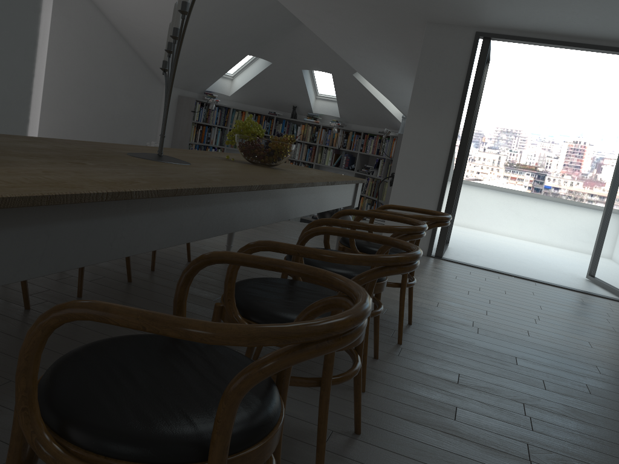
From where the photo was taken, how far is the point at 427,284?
448 centimetres

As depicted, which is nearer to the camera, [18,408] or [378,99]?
[18,408]

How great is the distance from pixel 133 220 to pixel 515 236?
884 centimetres

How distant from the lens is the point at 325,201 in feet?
10.0

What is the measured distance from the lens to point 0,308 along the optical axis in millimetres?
2419

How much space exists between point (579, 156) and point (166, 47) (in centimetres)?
2050

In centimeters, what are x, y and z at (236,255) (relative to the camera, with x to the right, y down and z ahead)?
(-17, 9, 126)

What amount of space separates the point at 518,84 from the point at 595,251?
1658 cm

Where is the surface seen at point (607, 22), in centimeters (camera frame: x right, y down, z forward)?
(275, -179, 494)

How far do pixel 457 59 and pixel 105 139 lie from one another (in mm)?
5343

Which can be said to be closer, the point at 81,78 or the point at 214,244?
the point at 214,244

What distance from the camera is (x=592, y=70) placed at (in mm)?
19678

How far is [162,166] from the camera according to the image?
6.54 feet

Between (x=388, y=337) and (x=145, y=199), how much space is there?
195 cm

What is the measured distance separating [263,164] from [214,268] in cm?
105

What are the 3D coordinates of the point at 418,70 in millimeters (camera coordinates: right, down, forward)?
(1169, -1554, 5742)

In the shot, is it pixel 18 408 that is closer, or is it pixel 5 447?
pixel 18 408

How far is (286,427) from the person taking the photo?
1874 mm

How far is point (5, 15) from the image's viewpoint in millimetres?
6977

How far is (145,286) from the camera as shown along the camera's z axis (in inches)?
122

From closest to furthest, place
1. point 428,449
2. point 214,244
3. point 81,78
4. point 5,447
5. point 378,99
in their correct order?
point 5,447, point 428,449, point 214,244, point 81,78, point 378,99

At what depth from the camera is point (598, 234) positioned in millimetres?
6205

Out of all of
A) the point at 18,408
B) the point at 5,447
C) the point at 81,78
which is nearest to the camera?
the point at 18,408
